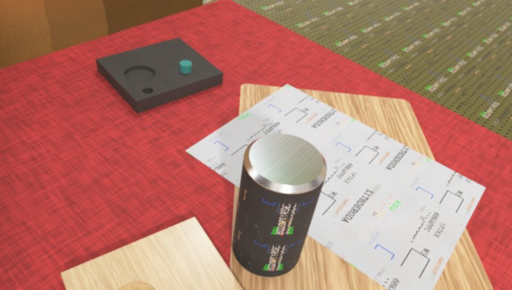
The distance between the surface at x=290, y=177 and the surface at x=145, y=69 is 0.357 m.
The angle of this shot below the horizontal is 41°.
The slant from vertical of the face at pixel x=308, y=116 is 90°.
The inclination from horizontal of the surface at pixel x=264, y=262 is 90°.
